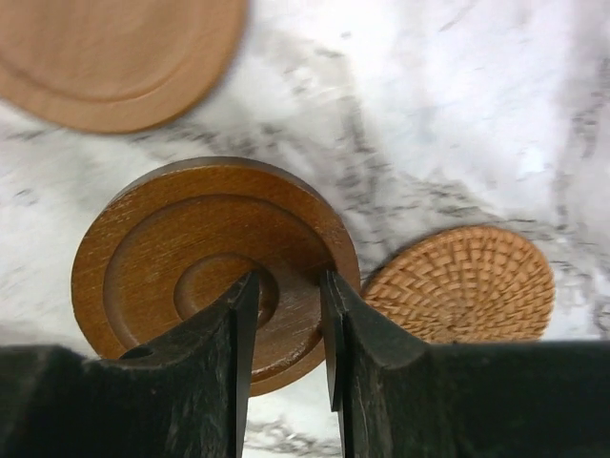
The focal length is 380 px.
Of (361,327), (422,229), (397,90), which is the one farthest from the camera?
(422,229)

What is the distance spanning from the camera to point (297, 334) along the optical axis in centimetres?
16.0

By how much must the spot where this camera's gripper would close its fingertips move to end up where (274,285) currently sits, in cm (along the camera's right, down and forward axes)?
(-0.6, 0.4, 0.1)

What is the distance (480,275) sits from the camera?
17.0 centimetres

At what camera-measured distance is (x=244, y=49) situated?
120mm

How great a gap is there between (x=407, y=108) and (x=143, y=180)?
0.318 feet

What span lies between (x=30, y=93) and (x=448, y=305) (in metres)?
0.178

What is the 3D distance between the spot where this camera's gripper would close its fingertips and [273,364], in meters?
0.043

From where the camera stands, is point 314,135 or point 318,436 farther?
point 318,436

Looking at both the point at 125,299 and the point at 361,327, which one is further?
the point at 125,299

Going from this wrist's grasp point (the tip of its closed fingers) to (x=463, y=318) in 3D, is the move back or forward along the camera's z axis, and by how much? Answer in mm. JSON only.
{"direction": "forward", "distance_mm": 31}

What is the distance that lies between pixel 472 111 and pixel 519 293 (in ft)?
0.304

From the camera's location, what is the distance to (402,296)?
0.168m

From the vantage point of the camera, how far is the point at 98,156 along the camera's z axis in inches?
4.95

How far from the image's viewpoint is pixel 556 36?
0.445 feet

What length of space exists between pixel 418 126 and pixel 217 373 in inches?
4.41

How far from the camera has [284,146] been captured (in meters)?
0.136

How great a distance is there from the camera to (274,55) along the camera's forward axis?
122mm

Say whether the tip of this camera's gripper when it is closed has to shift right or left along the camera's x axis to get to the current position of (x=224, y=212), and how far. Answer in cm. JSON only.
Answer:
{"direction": "left", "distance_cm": 2.2}

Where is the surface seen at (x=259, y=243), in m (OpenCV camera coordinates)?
(-0.018, 0.005, 0.141)

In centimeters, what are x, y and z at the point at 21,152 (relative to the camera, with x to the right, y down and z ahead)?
(-9.3, -2.6, 12.1)

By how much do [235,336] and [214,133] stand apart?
2.78 inches

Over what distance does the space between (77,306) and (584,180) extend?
21.6cm

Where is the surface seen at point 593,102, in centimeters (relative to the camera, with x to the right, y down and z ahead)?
(11.6, -5.2, 15.0)

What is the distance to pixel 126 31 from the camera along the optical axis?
0.108 metres

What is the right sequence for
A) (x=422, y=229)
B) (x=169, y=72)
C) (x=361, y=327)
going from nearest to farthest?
(x=361, y=327) < (x=169, y=72) < (x=422, y=229)

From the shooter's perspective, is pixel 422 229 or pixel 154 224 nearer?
pixel 154 224
